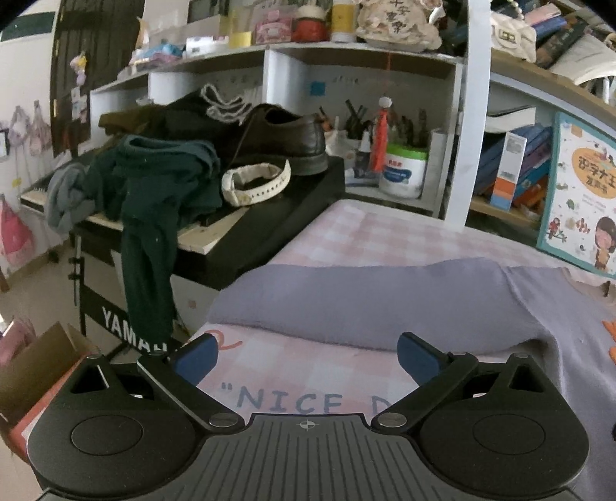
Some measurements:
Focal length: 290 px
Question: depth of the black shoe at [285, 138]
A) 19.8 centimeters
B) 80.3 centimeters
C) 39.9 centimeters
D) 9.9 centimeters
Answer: C

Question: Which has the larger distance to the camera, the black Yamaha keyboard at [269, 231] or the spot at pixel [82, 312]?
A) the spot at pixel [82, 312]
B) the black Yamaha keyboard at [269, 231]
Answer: A

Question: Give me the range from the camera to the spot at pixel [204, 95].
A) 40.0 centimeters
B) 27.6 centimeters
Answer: A

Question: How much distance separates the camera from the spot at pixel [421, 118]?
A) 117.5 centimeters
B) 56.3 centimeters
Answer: B

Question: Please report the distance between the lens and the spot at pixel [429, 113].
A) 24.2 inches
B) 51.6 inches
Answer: A

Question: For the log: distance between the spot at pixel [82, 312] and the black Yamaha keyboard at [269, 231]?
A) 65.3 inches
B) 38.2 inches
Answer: B

